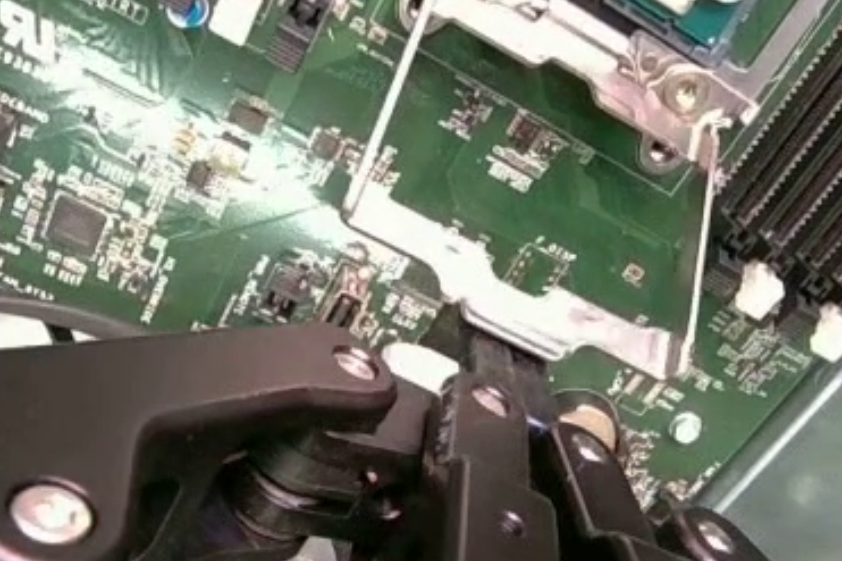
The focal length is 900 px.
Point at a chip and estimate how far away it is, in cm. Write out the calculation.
Pixel: (76, 228)
Opposite edges: (50, 214), (100, 240)
Apparent span = sqrt((100 - 50)^2 + (240 - 214)^2) = 56 px
Actual span: about 1.2 cm
Distance from the camera = focal length * actual span / apparent span = 900 * 1.2 / 56 = 19.3 cm
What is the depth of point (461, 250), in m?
0.186
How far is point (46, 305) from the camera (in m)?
0.195
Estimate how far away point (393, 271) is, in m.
0.198
